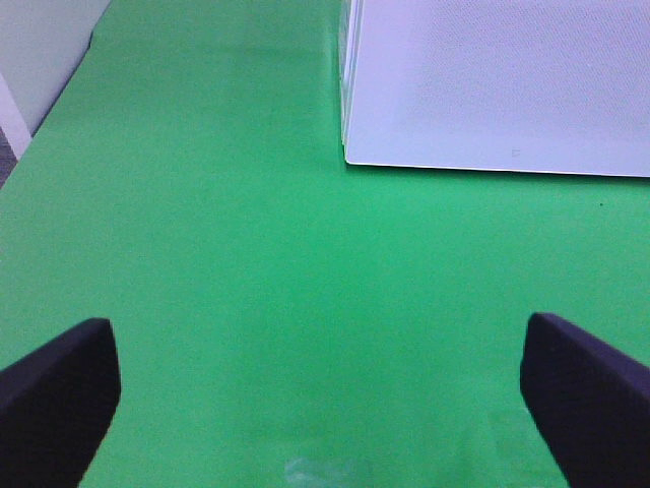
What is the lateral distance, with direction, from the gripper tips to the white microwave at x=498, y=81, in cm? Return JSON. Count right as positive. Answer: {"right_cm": 16.4}
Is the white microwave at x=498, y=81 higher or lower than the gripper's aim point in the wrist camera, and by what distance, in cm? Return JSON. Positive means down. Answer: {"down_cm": -2.9}
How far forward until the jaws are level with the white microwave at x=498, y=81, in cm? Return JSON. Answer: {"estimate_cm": 36.8}
